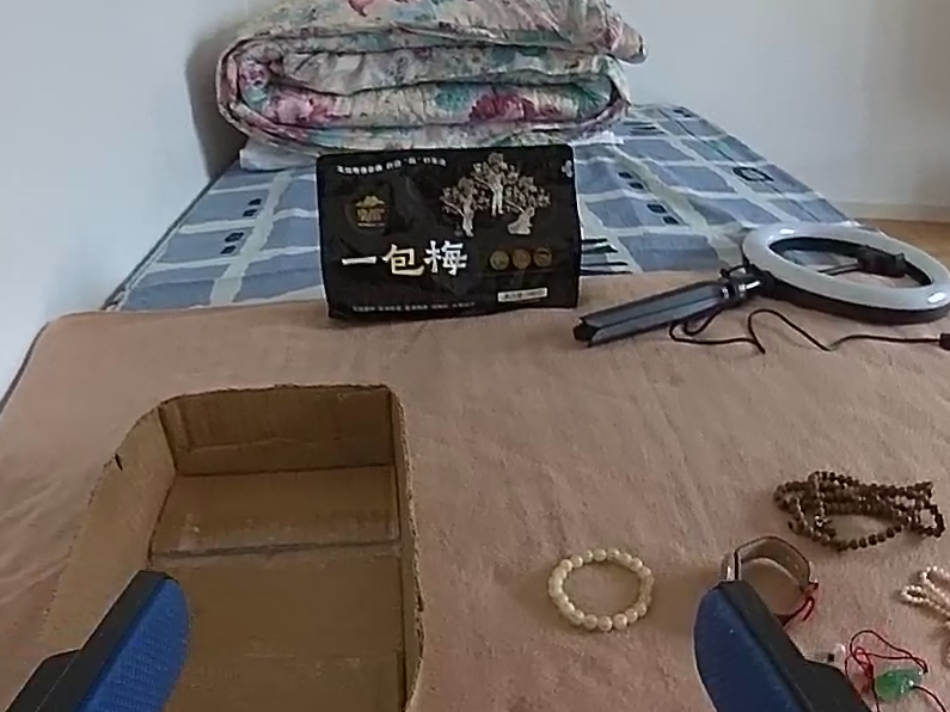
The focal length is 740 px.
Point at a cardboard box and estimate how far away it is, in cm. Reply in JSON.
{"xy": [268, 498], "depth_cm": 46.0}
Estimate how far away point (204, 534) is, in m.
0.43
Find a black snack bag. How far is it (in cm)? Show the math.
Position in the image: (421, 234)
Edge pixels: (320, 238), (578, 226)
Apparent size = √((578 − 320)² + (238 − 226)²) = 258 px
Actual size ≈ 23.2 cm
Distance = focal length × actual size ÷ apparent size = 740 × 23.2 ÷ 258 = 66.5 cm
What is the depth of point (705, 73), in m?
1.61
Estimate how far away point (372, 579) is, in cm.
39.6
